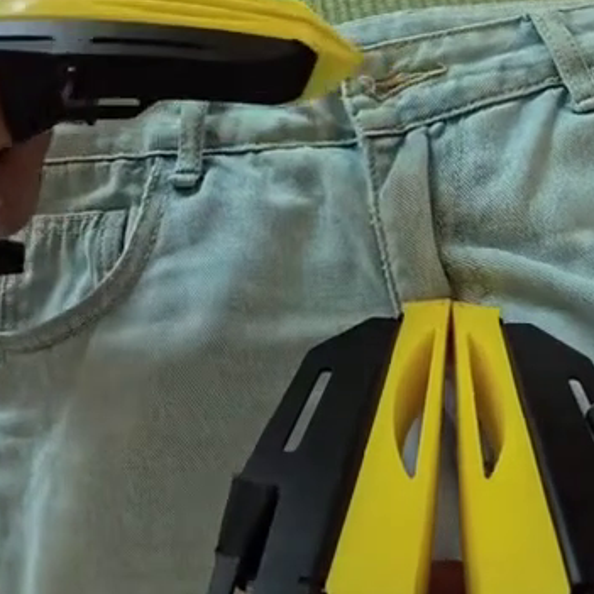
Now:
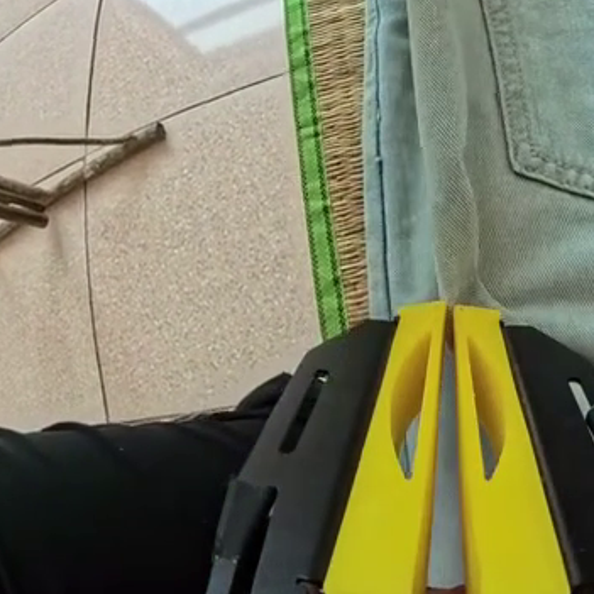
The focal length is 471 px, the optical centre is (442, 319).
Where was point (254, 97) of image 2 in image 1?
hidden
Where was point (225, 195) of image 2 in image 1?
hidden
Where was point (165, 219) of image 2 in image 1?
hidden
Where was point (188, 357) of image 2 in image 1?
hidden
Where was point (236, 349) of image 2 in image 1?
hidden
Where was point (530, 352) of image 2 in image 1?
on the gripper
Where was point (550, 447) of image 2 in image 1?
on the gripper
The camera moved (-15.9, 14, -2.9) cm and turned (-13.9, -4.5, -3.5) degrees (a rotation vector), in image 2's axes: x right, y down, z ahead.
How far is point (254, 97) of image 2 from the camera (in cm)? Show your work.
Same point in image 1: hidden, so can't triangulate
Depth: about 68.7 cm
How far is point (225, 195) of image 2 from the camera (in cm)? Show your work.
Same point in image 1: hidden, so can't triangulate
Depth: about 69.5 cm
